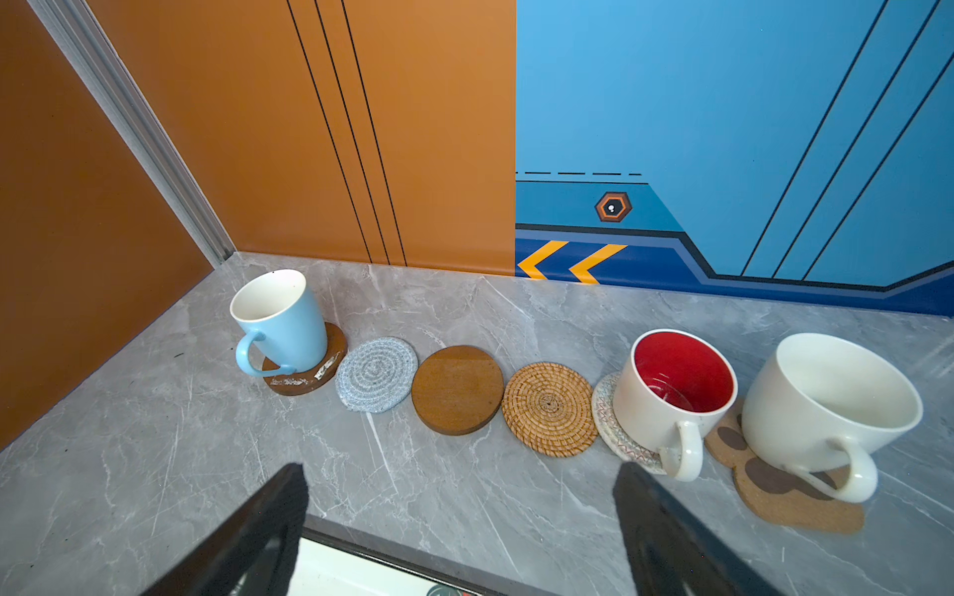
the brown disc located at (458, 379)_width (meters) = 0.11
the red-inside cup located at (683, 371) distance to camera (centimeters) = 34
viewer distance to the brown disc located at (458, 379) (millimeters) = 402
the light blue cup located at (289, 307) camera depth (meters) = 0.37
